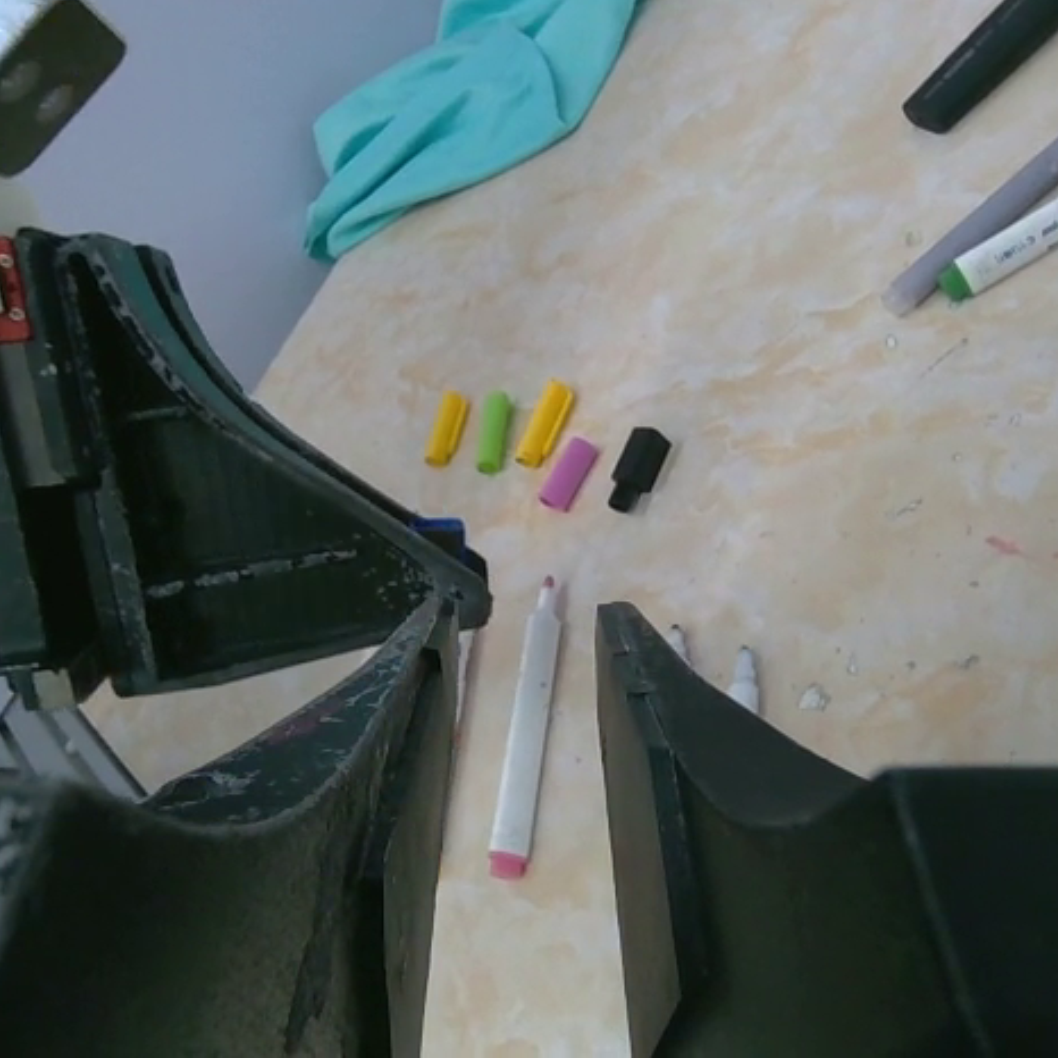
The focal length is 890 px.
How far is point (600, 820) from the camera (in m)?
0.281
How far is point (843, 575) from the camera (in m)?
0.271
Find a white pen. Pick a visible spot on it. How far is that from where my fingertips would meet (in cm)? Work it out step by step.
Where the fingertips would meet: pixel (529, 641), depth: about 14.9 cm
White pen: pixel (514, 825), depth: about 29.1 cm
Ahead = object depth - fingertip depth = 29.1 - 14.9 = 14.2 cm
Right of the fingertips: about -0.8 cm
Down from the fingertips: about 8.0 cm
Total distance = sqrt(ahead^2 + right^2 + down^2) = sqrt(14.2^2 + (-0.8)^2 + 8.0^2) = 16.3 cm
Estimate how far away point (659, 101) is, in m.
0.493
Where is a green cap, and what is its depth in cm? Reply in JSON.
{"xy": [498, 405], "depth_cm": 42.3}
